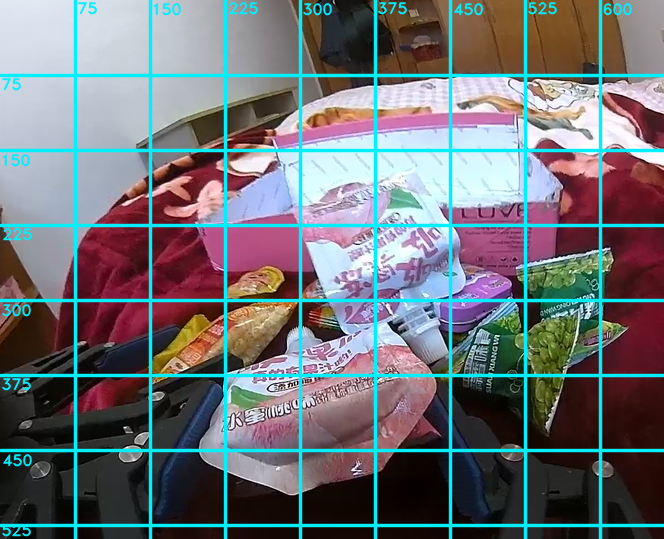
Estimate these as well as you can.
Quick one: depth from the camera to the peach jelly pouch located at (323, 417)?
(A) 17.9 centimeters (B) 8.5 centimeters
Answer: B
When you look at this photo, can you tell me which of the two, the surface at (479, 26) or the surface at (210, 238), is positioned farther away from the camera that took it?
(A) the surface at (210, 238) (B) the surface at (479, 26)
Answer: B
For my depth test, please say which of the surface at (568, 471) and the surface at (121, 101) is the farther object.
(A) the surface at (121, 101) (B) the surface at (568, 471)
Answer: A
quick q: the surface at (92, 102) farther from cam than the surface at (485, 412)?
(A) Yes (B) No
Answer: A
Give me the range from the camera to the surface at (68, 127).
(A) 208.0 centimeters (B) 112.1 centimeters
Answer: B
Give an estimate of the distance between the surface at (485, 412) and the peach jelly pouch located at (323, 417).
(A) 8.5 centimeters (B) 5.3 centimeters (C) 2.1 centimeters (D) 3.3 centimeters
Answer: A
